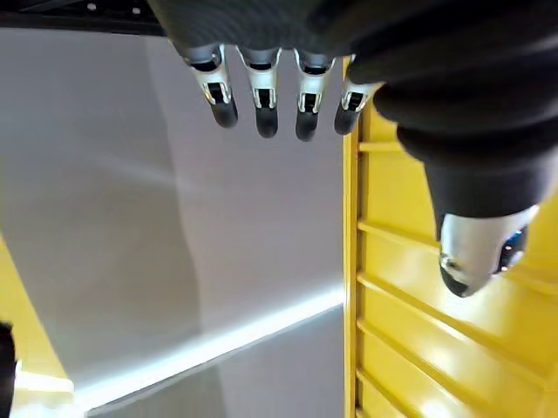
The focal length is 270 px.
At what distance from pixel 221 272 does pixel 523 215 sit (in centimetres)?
82.8

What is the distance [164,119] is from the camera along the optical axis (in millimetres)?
659

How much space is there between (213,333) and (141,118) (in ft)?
2.205

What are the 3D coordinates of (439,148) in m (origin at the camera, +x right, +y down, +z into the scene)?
(0.040, -0.020, 0.070)

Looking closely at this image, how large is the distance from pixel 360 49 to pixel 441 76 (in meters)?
0.019

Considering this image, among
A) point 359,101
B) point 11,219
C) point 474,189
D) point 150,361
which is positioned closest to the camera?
point 474,189

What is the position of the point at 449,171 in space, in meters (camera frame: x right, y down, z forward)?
(0.044, -0.014, 0.072)

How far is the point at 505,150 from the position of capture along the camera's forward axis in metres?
0.062

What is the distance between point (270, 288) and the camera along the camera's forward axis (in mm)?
959

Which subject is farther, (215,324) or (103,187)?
(215,324)

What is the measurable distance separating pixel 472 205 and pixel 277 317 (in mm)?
1004

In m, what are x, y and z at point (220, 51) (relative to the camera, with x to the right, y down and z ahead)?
(-0.033, -0.088, 0.136)

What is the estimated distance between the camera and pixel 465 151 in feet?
0.217

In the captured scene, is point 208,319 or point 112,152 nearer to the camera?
point 112,152

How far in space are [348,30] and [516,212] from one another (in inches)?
2.54

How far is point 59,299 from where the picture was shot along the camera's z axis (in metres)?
0.639

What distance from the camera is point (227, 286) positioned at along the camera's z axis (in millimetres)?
871

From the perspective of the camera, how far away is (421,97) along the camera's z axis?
0.064m

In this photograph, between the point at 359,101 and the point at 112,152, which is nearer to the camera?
the point at 359,101

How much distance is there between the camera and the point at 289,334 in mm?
1069

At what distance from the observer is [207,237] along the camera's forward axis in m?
0.791

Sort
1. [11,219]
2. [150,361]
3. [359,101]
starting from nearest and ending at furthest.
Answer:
[359,101] < [11,219] < [150,361]

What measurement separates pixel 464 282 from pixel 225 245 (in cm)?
73.3
